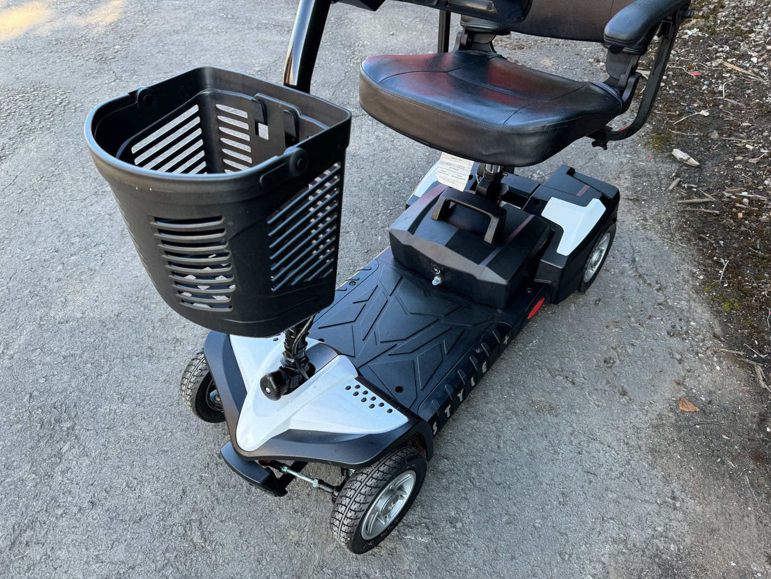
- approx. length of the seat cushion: 42 cm.
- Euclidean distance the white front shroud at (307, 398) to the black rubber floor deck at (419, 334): 29 cm.
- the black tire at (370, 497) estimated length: 18 cm.
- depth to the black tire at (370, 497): 114 cm.
